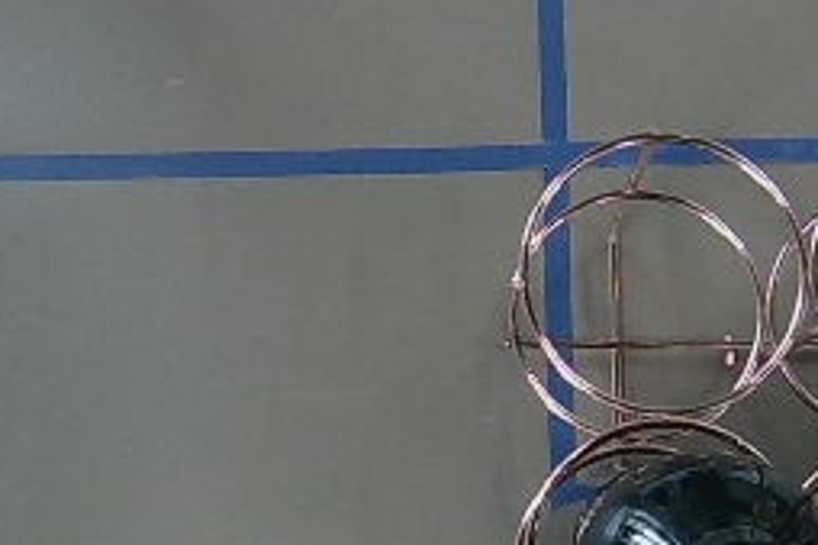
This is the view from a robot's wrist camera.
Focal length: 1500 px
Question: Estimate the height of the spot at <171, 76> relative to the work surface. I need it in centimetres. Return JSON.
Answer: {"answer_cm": 0.0}

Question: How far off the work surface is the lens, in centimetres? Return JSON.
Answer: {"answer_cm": 55.2}

